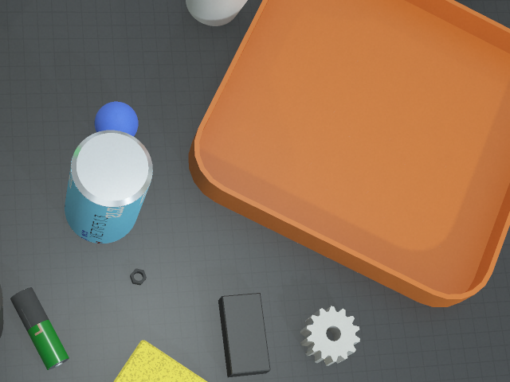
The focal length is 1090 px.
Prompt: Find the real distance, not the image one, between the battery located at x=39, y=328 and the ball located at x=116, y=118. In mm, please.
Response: 198 mm

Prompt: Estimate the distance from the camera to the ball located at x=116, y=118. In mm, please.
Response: 984 mm

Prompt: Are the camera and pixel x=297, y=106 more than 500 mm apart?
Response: yes

